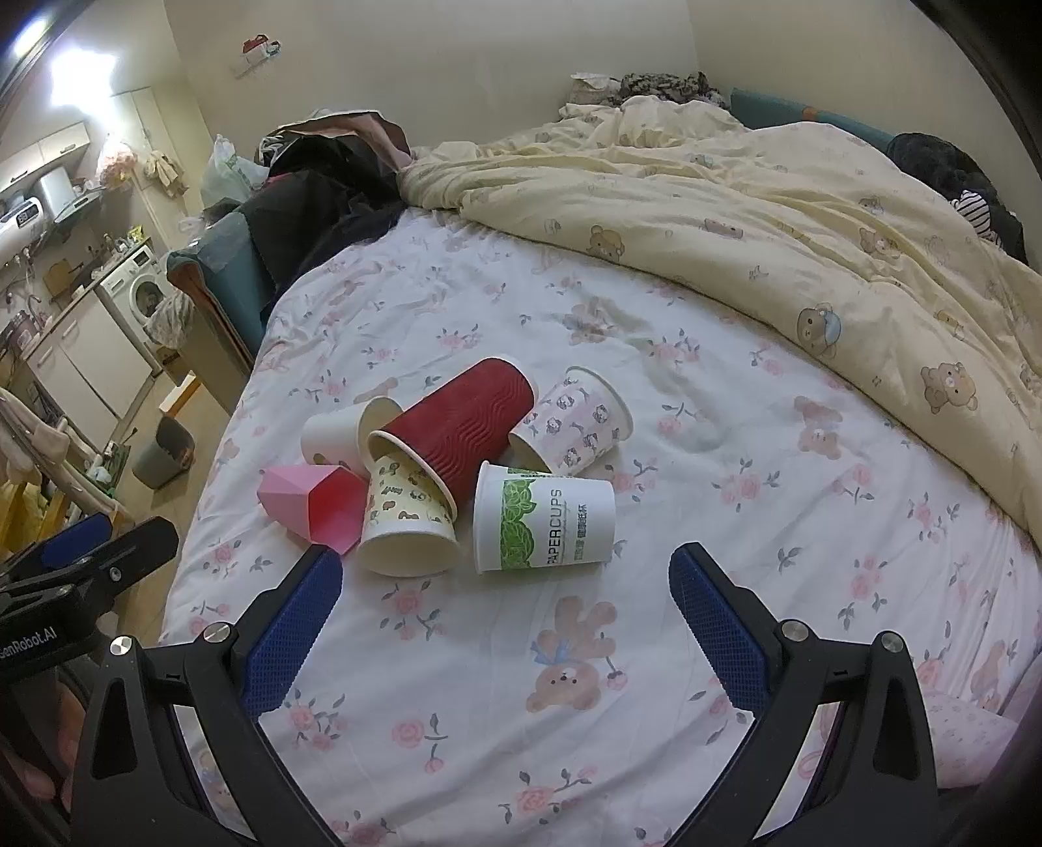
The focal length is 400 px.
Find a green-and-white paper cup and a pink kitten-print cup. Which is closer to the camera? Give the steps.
Green-and-white paper cup: at (547, 518), depth ≈ 22.5 cm
Pink kitten-print cup: at (579, 423), depth ≈ 27.0 cm
Depths: 22.5 < 27.0
Closer: green-and-white paper cup
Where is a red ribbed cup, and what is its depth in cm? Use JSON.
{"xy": [456, 423], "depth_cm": 28.2}
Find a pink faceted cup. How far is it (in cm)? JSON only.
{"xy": [312, 502], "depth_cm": 25.8}
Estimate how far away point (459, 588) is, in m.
0.263
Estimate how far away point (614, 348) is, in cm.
39.1
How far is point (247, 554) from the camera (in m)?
0.297
